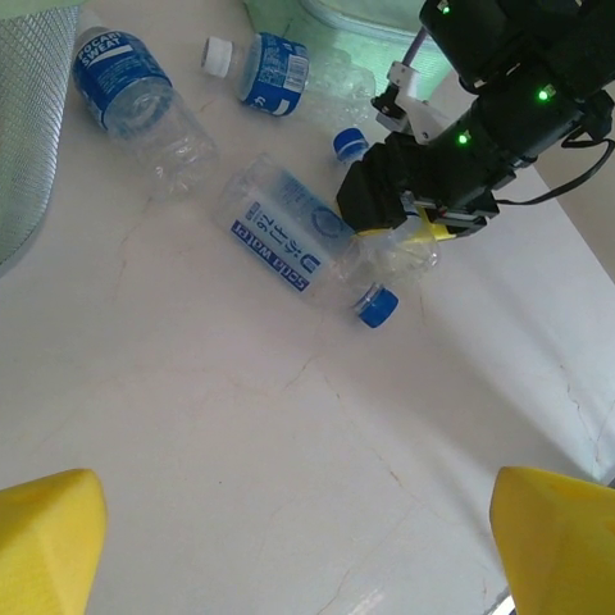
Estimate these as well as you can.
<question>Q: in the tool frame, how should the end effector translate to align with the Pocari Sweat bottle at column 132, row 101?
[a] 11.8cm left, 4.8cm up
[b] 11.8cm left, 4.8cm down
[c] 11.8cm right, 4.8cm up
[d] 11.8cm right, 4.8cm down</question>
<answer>a</answer>
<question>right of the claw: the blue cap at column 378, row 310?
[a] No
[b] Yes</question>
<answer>b</answer>
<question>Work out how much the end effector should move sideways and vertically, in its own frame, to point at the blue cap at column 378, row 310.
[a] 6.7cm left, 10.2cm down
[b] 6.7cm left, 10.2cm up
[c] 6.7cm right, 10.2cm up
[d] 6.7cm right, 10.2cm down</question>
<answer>d</answer>
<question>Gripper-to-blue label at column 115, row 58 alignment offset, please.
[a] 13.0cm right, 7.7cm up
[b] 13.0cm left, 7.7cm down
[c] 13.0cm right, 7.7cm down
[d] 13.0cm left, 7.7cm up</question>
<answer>d</answer>
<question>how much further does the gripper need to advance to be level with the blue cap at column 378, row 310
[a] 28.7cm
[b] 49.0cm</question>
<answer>a</answer>
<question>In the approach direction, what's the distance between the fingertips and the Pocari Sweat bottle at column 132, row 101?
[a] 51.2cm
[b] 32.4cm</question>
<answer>b</answer>
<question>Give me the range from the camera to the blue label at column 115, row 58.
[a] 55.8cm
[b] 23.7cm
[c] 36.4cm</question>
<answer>c</answer>
